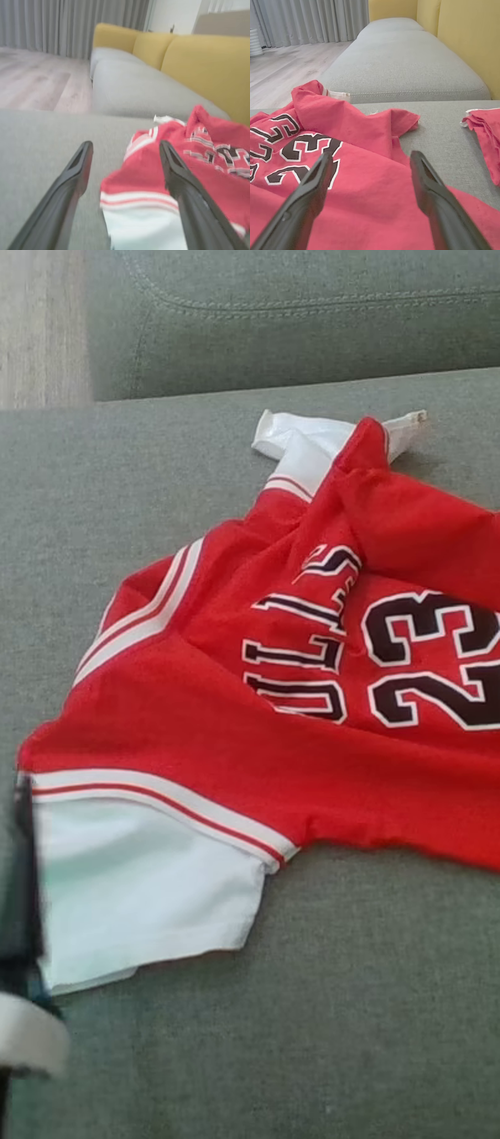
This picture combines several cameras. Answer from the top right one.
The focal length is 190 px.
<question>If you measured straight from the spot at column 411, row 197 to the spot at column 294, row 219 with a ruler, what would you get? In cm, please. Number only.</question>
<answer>13.0</answer>
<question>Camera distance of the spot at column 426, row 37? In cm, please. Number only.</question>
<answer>112.9</answer>
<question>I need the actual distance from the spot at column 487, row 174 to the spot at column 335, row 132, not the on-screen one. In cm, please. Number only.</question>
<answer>19.3</answer>
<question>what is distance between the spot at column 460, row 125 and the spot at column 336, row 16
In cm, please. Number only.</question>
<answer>345.4</answer>
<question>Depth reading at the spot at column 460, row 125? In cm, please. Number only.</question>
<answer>31.0</answer>
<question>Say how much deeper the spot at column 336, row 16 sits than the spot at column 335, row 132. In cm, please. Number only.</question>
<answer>294.5</answer>
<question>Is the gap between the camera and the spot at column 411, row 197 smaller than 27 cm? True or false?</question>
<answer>True</answer>
